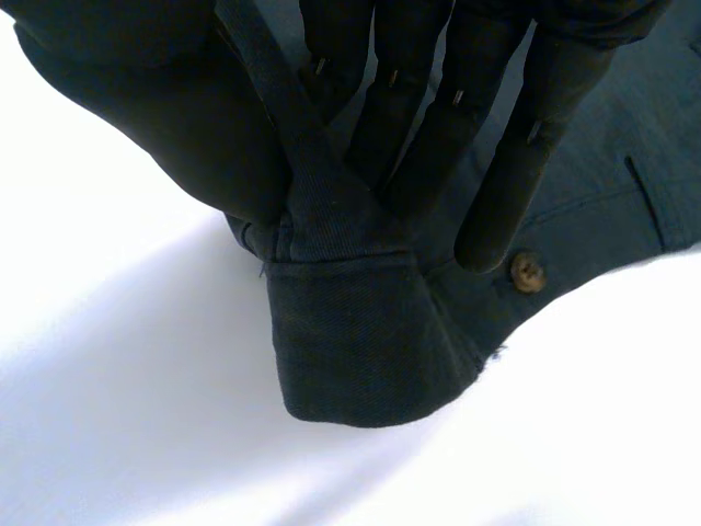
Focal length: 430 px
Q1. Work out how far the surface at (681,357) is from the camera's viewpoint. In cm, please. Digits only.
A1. 22.3

